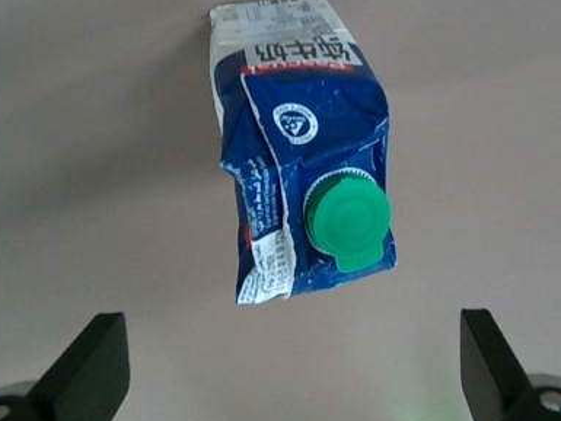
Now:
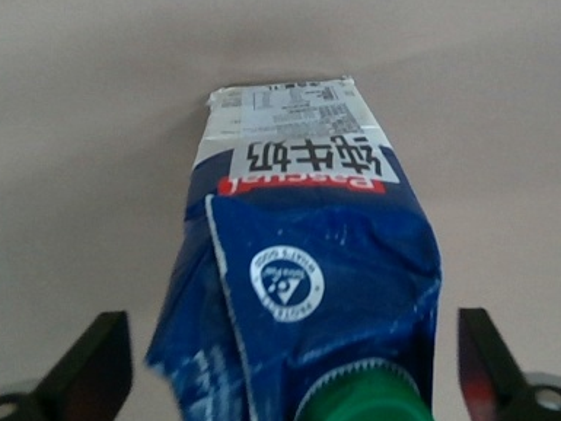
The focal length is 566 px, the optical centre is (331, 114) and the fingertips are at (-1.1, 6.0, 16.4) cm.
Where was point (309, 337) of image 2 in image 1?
[312, 151]
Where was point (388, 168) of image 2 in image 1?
[354, 56]
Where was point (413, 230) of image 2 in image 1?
[370, 91]
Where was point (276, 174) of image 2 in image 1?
[279, 62]
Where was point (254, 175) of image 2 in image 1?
[265, 64]
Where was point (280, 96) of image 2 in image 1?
[268, 10]
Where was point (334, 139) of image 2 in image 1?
[315, 39]
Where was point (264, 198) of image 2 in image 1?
[276, 76]
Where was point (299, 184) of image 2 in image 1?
[296, 67]
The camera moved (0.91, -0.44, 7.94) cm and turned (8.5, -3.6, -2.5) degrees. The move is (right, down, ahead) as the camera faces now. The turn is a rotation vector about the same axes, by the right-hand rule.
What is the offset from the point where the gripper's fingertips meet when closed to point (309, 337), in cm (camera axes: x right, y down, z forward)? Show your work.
Same point in image 1: (312, 151)
Lens distortion: small
Without the rotation = (312, 151) rotated by (-8.5, 3.6, 2.5) degrees = (344, 237)
Disparity in y = 237 - 337 = -100 px
Pixels from centre = 237 - 114 = 123 px
Depth = (focal length · move down - pixels from centre · move ahead) / disparity = (566 · (-0.44) - 123 · 7.94) / (-100) = (-249.04 - 976.62) / (-100) = -1225.66 / (-100) = 12.3 cm
Right of the camera = (x - centre x) · depth / focal length = (309 - 331) · 12.3 / 566 = -0.5 cm
Down from the camera = (y - centre y) · depth / focal length = (337 - 114) · 12.3 / 566 = 4.8 cm
Offset = (right, down, depth) - fingertips = (-0.5, 4.8, 12.3) - (-1.1, 6.0, 16.4) = (0.6, -1.2, -4.1) cm
Between the fingers? maybe
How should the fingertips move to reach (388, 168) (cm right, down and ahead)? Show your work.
Same point in image 1: (354, 56)
Lens distortion: small
Without the rotation = (354, 56) rotated by (-8.5, 3.6, 2.5) degrees = (390, 142)
Disparity in y = 142 - 168 = -26 px
Pixels from centre = 142 - 114 = 28 px
Depth = (focal length · move down - pixels from centre · move ahead) / disparity = (566 · (-0.44) - 28 · 7.94) / (-26) = (-249.04 - 222.32) / (-26) = -471.36 / (-26) = 18.1 cm
Right of the camera = (x - centre x) · depth / focal length = (388 - 331) · 18.1 / 566 = 1.8 cm
Down from the camera = (y - centre y) · depth / focal length = (168 - 114) · 18.1 / 566 = 1.7 cm
Offset = (right, down, depth) - fingertips = (1.8, 1.7, 18.1) - (-1.1, 6.0, 16.4) = (2.9, -4.3, 1.7) cm
Between the fingers? no
